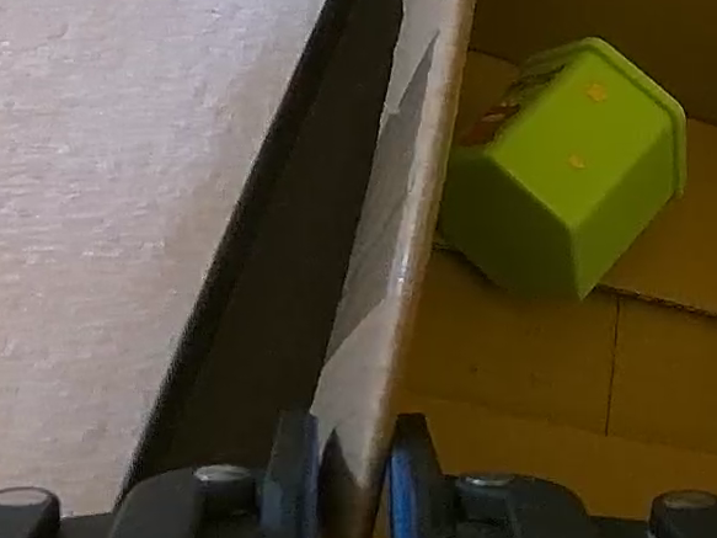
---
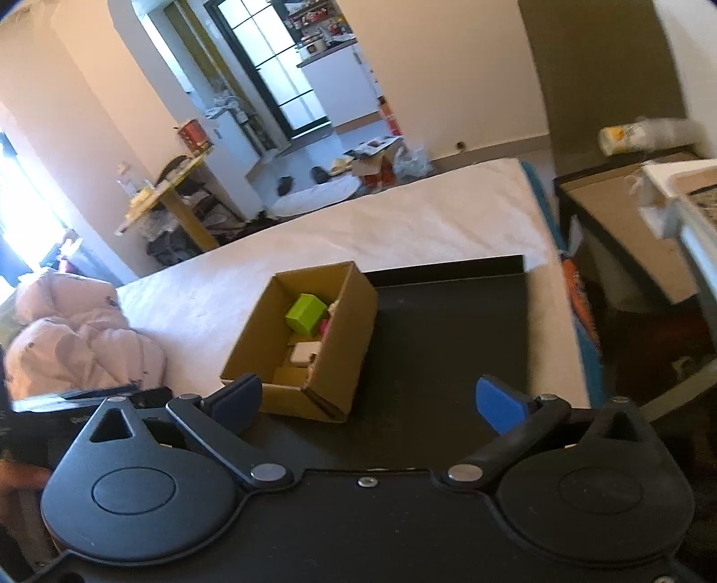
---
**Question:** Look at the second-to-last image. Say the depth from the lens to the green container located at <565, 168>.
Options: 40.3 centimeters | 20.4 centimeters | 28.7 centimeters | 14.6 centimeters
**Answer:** 20.4 centimeters

